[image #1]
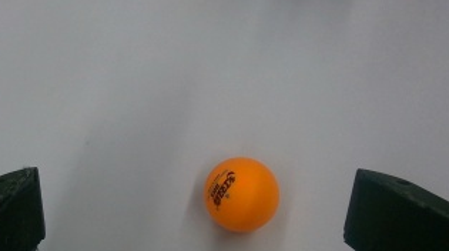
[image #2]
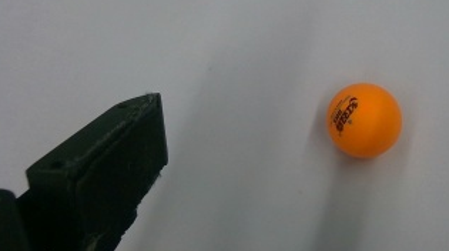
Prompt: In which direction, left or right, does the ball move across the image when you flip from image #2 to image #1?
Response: left

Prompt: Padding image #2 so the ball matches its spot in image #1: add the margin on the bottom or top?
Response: top

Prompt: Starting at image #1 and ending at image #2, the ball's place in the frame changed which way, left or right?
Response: right

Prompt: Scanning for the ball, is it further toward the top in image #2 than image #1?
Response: yes

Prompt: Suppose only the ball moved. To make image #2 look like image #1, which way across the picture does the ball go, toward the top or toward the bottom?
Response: toward the bottom

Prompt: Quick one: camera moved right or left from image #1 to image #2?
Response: left

